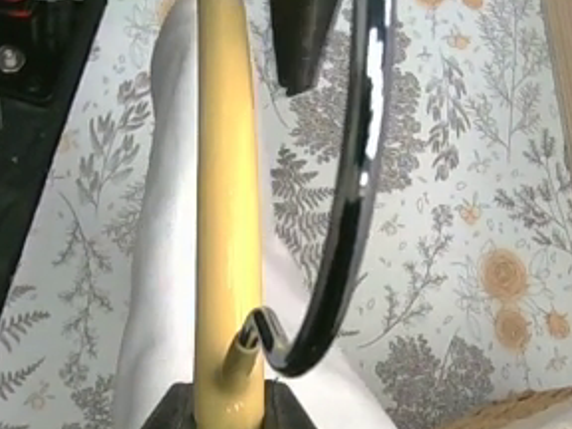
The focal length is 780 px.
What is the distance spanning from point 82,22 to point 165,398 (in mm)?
480

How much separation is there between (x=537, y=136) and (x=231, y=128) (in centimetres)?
53.9

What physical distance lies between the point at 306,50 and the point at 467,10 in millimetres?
520

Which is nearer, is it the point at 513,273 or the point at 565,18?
the point at 513,273

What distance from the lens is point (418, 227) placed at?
0.583 meters

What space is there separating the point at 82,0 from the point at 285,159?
0.183 m

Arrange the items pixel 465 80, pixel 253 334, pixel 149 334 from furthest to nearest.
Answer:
1. pixel 465 80
2. pixel 149 334
3. pixel 253 334

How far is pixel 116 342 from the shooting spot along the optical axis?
495mm

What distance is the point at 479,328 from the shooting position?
570 millimetres

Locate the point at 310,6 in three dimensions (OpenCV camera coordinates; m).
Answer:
(0.005, -0.043, 0.170)

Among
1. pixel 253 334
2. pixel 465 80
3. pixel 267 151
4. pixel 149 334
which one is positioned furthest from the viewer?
pixel 465 80

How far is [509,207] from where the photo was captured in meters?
0.611

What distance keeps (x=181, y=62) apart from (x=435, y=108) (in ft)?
1.269

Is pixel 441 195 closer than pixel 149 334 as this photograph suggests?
No

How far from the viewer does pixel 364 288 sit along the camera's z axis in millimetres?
556

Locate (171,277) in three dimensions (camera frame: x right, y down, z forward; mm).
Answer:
(-34, 19, 227)

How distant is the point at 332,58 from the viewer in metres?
0.611

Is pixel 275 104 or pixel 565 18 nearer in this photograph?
pixel 275 104

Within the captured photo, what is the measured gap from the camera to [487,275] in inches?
23.10

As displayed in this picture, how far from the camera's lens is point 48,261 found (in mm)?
501

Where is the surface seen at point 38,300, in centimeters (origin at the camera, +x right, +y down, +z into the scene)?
(-15.9, 5.5, 49.0)

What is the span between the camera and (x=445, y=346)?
1.834 ft

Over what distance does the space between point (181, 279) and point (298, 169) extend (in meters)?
0.351
